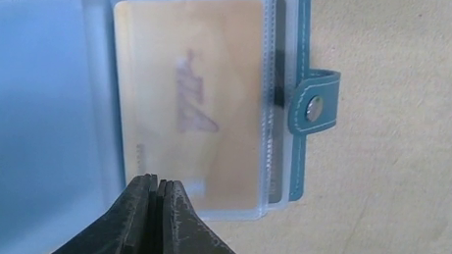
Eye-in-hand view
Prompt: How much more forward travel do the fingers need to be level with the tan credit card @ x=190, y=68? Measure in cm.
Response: 4.0cm

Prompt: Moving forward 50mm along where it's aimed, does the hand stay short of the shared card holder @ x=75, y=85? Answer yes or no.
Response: no

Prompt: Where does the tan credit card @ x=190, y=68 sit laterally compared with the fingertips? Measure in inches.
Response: 0.4in to the right

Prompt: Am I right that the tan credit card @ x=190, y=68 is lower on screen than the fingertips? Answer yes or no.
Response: no

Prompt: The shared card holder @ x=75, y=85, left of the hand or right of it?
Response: left

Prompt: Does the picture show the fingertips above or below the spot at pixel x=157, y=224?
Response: above

